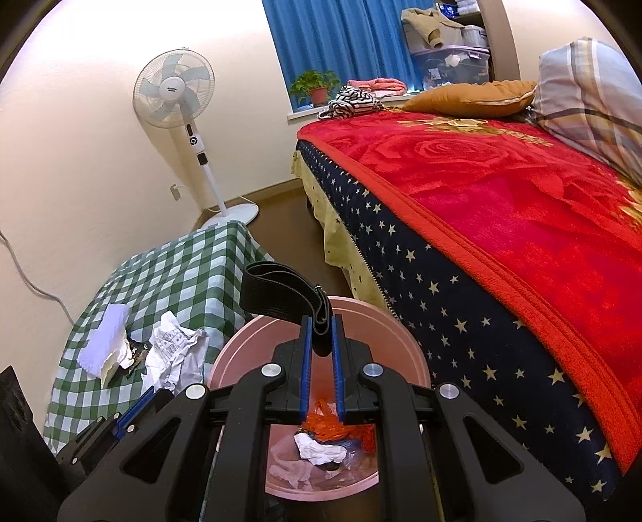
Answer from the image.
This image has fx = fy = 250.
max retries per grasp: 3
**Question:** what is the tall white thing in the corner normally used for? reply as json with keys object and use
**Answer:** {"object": "standing fan", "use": "blowing air to cool the room"}

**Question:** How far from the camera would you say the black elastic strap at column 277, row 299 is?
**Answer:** Approximately 0.135 m

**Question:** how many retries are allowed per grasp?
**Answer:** 3 retries

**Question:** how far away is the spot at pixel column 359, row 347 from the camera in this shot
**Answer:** Approximately 0.093 m

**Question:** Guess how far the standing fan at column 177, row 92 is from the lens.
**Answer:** Approximately 0.822 m

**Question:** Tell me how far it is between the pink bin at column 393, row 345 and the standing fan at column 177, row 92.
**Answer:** Approximately 1.322 m

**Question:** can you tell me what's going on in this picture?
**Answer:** a gripper is holding a black strap over a pink bin with trash in it, in a bedroom with a red-covered bed and a green checkered cloth with crumpled paper on it.

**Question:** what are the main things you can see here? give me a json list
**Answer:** ["standing fan", "bed", "red blanket", "pillows", "blue curtain", "potted plant", "plastic storage bin", "checkered cloth", "crumpled paper", "pink bin", "black strap", "gripper"]

